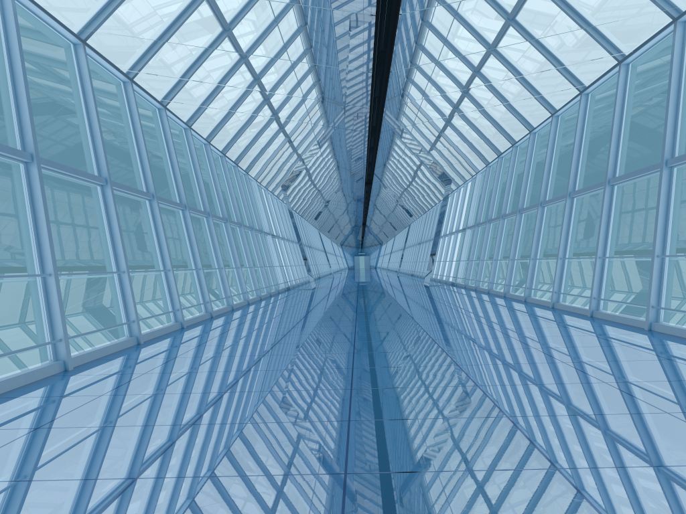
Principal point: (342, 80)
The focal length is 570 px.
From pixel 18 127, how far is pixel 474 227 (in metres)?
18.5

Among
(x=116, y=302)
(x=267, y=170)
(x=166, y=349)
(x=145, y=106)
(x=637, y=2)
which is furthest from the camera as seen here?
(x=145, y=106)

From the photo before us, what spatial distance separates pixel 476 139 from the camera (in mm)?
15599

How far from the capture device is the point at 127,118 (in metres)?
33.7

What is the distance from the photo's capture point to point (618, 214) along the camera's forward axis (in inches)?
1154

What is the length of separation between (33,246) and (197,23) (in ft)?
183

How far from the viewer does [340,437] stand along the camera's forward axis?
3292mm

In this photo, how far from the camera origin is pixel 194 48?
27.7 ft

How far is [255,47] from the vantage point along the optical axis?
792cm

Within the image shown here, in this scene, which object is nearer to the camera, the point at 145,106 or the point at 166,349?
the point at 166,349

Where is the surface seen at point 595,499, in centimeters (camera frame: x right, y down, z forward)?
(105, 174, 235)

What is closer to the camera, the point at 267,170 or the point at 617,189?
the point at 267,170

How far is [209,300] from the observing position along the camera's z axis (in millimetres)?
11582

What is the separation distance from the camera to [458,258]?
3769 cm

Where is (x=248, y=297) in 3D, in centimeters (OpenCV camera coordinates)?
(-256, 588, 1534)

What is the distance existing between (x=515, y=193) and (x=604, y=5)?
25.3 m

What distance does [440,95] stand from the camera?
1008 centimetres

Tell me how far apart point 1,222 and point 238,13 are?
3485cm

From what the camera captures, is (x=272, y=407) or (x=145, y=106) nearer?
(x=272, y=407)

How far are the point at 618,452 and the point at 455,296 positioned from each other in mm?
13894

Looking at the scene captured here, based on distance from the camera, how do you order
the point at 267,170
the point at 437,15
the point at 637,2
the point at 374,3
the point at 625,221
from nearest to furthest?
the point at 374,3
the point at 437,15
the point at 637,2
the point at 267,170
the point at 625,221

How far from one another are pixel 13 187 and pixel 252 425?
37.4m

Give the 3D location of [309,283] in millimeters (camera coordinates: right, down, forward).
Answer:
(-1371, 8403, 23455)
